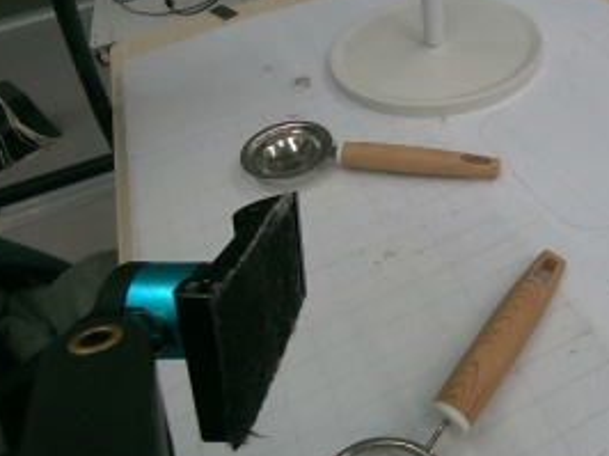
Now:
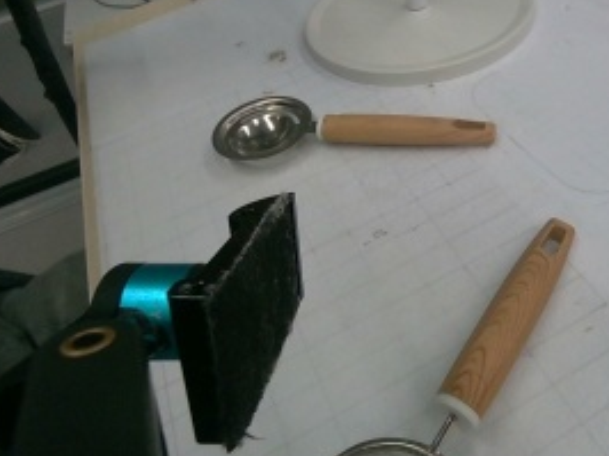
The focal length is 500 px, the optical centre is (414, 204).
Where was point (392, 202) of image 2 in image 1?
[402, 226]
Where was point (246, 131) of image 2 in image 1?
[271, 152]
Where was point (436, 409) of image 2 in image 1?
[432, 414]
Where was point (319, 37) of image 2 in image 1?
[342, 67]
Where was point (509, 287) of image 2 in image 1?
[503, 310]
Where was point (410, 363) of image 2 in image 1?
[411, 373]
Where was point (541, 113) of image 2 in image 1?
[543, 151]
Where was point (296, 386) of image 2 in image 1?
[308, 387]
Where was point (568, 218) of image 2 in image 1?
[560, 251]
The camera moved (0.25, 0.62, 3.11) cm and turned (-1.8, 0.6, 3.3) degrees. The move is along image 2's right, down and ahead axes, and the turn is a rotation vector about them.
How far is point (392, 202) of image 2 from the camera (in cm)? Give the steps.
Match in image 1: (402, 226)
Lens distortion: small
With the camera's turn undone = (402, 226) rotated by (1.8, -0.6, -3.3) degrees = (398, 211)
Shift in y = 211 − 202 = 9 px, too small to triangulate
Depth ≈ 31.5 cm
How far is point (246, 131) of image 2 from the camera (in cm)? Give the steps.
Match in image 1: (271, 152)
Lens distortion: small
With the camera's turn undone = (271, 152) rotated by (1.8, -0.6, -3.3) degrees = (262, 144)
Shift in x = 262 − 246 = 16 px
Pixels from centre = 262 − 414 = -152 px
Depth = (focal length × move right − pixels from centre × move ahead) ÷ shift = (500 × 0.25 − (-152) × 3.11) ÷ 16 = (125 − (-472.72)) ÷ 16 = 597.72 ÷ 16 = 37.4 cm
